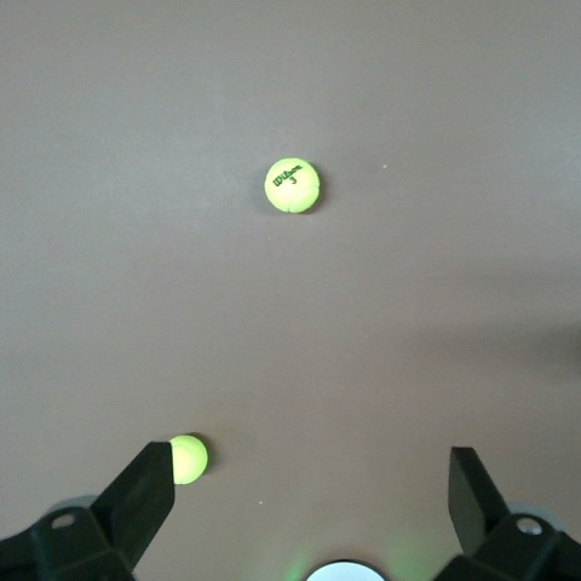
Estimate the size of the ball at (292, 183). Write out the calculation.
Real span ≈ 6.7 cm
Edge pixels: (292, 157), (292, 212)
Apparent span = 212 − 157 = 55 px
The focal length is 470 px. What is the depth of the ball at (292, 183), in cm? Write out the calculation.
Depth = focal length × real span ÷ apparent span = 470 × 6.7 ÷ 55 = 57.3 cm
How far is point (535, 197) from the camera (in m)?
0.62
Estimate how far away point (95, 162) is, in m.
0.64
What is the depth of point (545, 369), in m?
0.66
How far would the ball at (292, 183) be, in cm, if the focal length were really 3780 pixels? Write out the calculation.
Depth = focal length × real span ÷ apparent span = 3780 × 6.7 ÷ 55 = 460.5 cm
